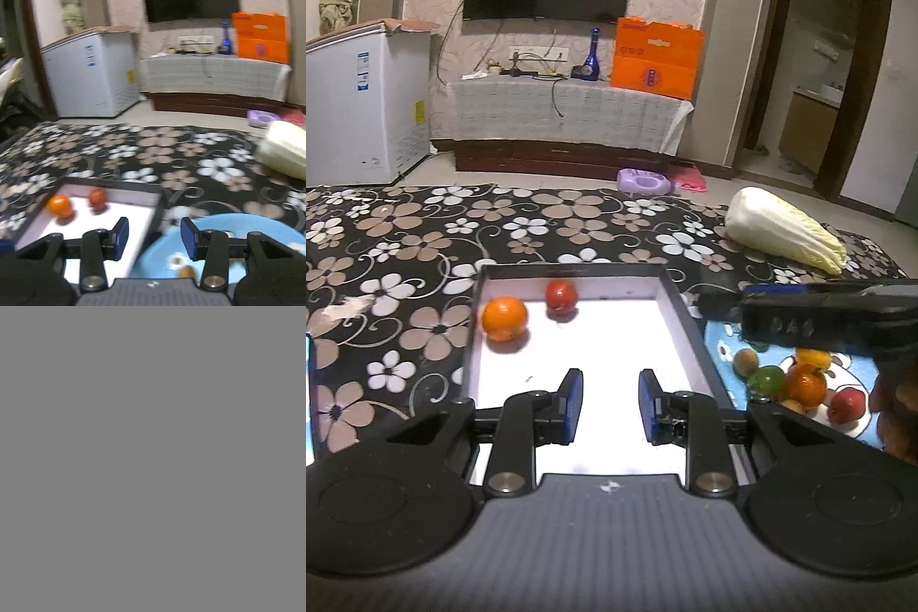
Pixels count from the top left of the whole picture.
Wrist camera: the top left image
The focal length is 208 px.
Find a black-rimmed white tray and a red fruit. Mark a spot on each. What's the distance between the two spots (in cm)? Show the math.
Black-rimmed white tray: pixel (112, 185), depth ≈ 30.0 cm
Red fruit: pixel (97, 197), depth ≈ 29.2 cm
Gap across the image ≈ 2.7 cm
Depth gap = 30.0 − 29.2 = 0.8 cm
Straight-line distance = √(gap across the image² + depth gap²) = √(2.7² + 0.8²) = 2.8 cm
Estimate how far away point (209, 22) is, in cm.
152.9
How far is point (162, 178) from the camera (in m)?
0.355
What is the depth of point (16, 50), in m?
1.648
